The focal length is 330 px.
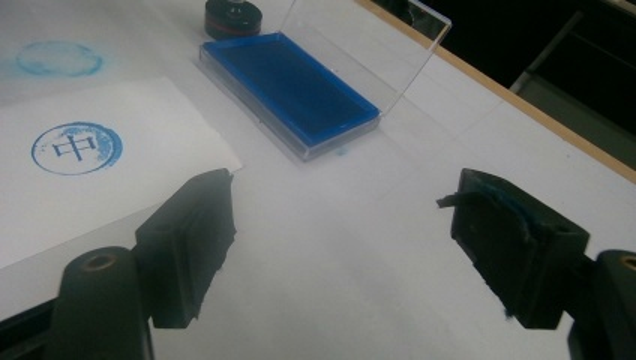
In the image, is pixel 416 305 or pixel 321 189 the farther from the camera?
pixel 321 189

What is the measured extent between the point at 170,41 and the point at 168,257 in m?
0.272

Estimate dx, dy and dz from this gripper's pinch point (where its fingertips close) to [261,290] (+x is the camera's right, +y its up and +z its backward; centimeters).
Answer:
(-3.6, -4.8, -4.9)

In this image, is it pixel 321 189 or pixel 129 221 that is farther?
pixel 321 189

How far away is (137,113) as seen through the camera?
215 millimetres

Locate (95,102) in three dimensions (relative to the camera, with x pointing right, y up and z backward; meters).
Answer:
(-0.144, 0.050, -0.210)

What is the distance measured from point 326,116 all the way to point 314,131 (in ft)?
0.075

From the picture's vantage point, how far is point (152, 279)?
6.7 cm

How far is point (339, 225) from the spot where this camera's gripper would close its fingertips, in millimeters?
91

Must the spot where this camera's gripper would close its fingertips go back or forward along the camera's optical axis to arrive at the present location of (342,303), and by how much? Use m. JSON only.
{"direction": "forward", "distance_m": 0.056}

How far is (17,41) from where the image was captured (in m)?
0.227

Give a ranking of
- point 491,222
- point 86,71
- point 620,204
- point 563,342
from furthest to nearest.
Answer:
point 620,204, point 86,71, point 563,342, point 491,222

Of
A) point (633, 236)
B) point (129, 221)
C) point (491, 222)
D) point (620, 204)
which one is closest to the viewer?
point (491, 222)

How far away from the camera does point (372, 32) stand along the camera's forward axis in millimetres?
277

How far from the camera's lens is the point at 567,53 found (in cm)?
133.7

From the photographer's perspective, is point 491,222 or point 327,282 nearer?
point 491,222

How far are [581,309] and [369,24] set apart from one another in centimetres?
26.6

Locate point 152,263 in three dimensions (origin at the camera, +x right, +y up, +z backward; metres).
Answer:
(-0.034, -0.017, -0.066)

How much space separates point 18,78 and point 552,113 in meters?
1.806

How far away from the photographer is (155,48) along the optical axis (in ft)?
0.877

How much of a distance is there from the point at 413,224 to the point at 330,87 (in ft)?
0.433

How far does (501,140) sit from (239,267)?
29.3 cm

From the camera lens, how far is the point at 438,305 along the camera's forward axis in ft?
0.601

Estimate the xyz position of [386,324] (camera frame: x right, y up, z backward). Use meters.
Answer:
(0.035, -0.075, -0.167)

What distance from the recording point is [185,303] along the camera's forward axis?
70 millimetres

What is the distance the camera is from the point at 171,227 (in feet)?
0.219

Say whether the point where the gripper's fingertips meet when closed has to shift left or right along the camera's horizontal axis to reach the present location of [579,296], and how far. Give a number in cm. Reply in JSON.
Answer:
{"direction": "right", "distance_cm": 4.3}
